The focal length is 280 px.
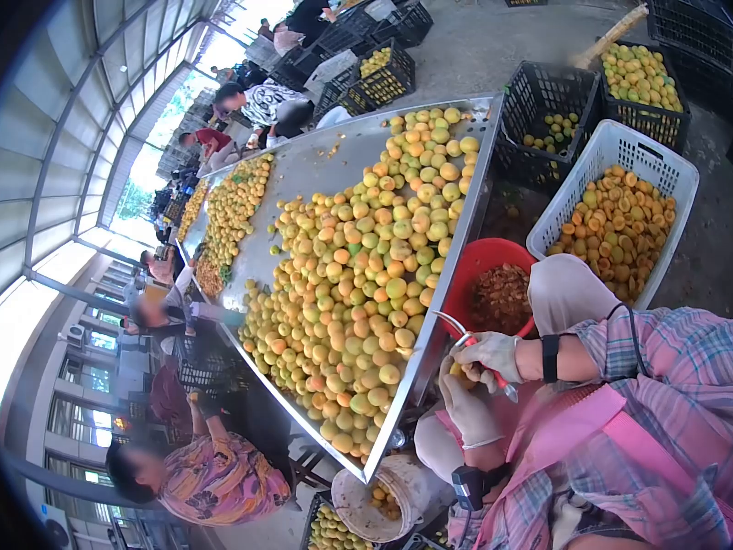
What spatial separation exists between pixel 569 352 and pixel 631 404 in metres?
0.124

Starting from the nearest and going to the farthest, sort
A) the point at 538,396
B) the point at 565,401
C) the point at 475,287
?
the point at 565,401
the point at 538,396
the point at 475,287

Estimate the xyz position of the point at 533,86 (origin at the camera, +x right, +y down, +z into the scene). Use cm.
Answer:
(66.2, -78.2, 80.7)

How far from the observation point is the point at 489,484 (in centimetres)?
27.7

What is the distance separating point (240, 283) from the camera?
1385 millimetres

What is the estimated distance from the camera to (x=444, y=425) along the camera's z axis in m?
0.465

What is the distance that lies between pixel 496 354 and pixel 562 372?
10.2 centimetres

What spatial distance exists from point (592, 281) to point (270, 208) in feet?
4.482

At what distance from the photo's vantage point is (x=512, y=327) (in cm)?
72.6

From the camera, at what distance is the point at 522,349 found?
0.325 meters

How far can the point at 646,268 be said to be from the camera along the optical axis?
491 mm

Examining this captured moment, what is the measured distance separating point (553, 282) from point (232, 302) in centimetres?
143.0

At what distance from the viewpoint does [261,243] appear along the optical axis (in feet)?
4.356

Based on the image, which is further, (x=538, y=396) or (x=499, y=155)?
(x=499, y=155)

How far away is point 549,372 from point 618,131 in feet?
2.537

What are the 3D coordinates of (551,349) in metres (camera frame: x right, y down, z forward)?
(0.241, 0.099, 0.302)

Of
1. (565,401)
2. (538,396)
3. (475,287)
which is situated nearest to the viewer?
(565,401)

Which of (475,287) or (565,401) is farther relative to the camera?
(475,287)

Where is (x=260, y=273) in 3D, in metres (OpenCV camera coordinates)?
(-0.493, -0.005, 1.238)

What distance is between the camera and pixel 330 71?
213.5 centimetres

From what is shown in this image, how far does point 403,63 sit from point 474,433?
204.6 centimetres

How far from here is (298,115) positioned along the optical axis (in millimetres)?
1844
